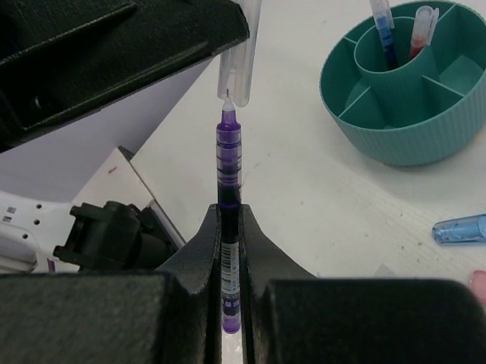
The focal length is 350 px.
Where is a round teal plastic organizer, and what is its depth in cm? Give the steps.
Location: (412, 114)
Opposite edges: (407, 3), (407, 165)
Size in the image = 165 - 3 = 162 px
Physical size ≈ 16.0 cm
Depth = focal length * physical size / size in the image = 350 * 16.0 / 162 = 34.6 cm
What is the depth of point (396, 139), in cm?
30.3
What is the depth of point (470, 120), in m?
0.29
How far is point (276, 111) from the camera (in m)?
0.51
